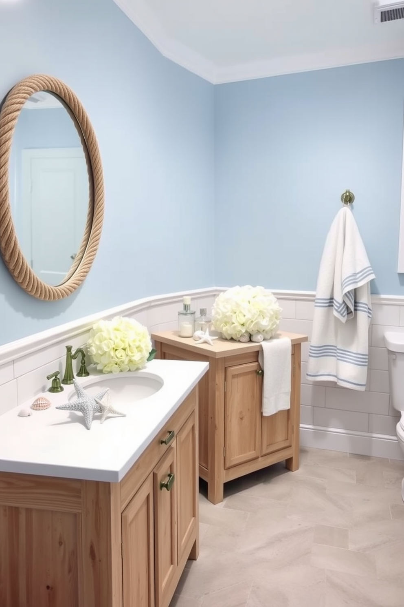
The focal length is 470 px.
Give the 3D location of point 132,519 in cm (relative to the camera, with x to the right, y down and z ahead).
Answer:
(-18, 55, 120)

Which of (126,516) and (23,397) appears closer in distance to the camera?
(126,516)

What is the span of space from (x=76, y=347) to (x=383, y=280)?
1820 millimetres

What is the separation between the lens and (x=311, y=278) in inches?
114

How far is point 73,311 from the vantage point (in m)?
1.77

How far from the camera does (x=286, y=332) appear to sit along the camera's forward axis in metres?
2.64

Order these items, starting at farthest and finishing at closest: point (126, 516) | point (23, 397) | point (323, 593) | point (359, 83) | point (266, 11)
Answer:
point (359, 83), point (266, 11), point (323, 593), point (23, 397), point (126, 516)

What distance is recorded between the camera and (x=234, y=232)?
3.04 m

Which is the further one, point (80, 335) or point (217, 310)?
point (217, 310)

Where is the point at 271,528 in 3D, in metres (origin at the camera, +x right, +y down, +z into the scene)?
(0.31, 1.00, 2.11)

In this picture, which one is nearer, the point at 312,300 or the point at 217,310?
the point at 217,310

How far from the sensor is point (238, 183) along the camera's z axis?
3.00m

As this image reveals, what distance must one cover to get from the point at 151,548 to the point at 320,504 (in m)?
1.23

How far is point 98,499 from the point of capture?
1.06m

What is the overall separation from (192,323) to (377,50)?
182cm

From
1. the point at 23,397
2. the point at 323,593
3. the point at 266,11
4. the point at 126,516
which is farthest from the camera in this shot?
the point at 266,11

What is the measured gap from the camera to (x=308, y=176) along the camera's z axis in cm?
284

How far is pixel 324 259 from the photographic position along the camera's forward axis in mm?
2680

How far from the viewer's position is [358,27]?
7.93 ft

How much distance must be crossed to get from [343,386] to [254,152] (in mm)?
1533

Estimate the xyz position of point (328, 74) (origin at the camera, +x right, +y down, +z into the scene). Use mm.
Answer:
(736, -1326, 2736)

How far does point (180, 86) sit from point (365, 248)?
1.39m

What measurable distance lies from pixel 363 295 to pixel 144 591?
73.9 inches
